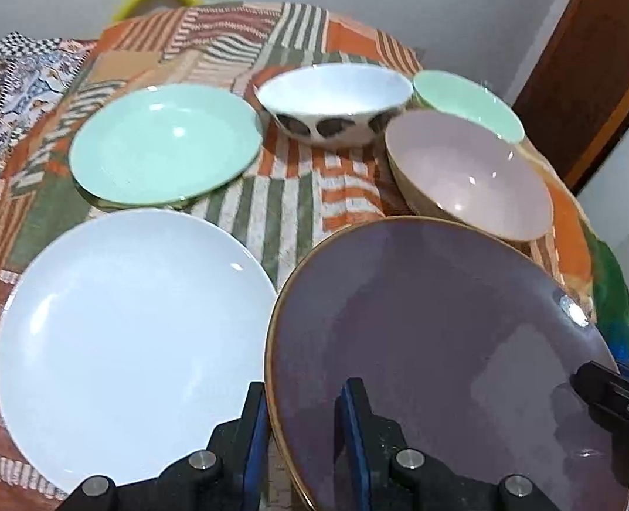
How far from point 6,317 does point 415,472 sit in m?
0.253

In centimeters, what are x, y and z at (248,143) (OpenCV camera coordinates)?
(-6.0, -10.4, 31.7)

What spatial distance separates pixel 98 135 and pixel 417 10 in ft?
5.818

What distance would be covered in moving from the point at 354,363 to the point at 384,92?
30.5cm

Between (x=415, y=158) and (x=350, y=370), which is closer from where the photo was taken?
(x=350, y=370)

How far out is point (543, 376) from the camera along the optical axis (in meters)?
0.155

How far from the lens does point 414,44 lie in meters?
1.645

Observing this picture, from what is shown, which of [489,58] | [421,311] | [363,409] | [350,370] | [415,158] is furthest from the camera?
[489,58]

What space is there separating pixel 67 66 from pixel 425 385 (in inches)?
32.97

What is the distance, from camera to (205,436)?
0.172 metres

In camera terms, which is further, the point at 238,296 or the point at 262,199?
the point at 262,199

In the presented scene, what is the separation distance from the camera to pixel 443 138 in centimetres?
31.6

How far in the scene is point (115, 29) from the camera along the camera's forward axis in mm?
598

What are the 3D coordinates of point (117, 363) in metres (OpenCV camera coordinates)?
(-0.120, 0.063, 0.188)

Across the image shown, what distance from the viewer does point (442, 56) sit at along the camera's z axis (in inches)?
68.66

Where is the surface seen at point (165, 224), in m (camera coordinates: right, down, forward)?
(-0.104, -0.024, 0.237)

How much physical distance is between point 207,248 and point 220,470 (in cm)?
18.2

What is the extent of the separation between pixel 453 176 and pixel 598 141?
1.251 m

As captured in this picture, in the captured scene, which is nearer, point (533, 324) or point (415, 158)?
point (533, 324)

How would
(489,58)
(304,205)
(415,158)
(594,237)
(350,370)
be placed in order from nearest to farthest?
1. (350,370)
2. (304,205)
3. (415,158)
4. (594,237)
5. (489,58)

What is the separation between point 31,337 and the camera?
0.177 meters

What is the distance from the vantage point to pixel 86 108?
16.76 inches

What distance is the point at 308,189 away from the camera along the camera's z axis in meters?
0.279
